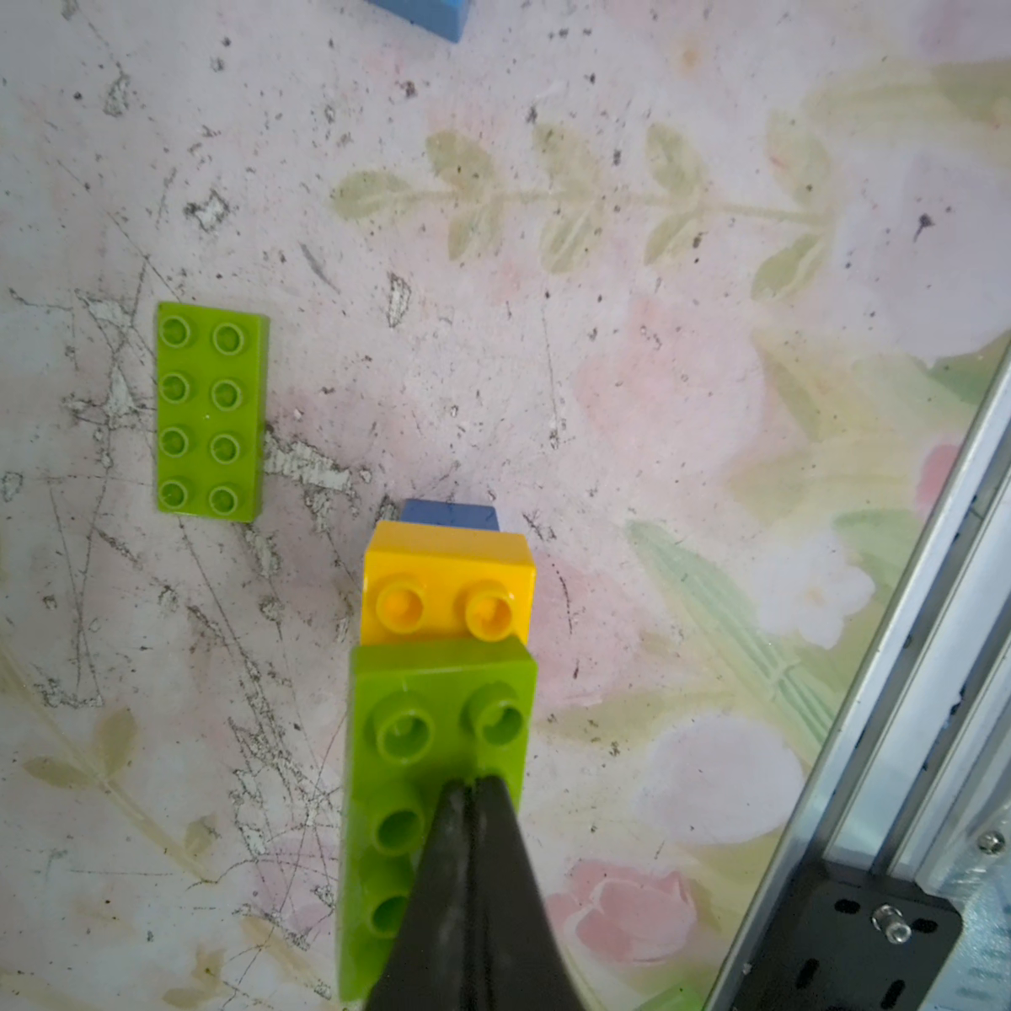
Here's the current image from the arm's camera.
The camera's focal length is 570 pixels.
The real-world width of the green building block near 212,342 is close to 1.3 in.
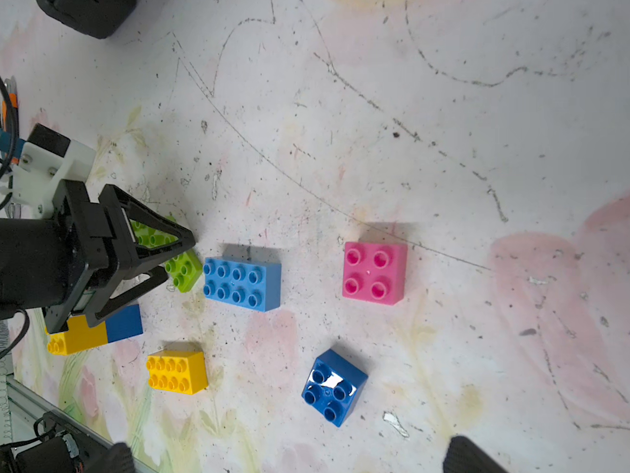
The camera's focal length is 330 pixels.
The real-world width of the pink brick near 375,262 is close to 1.3 in.
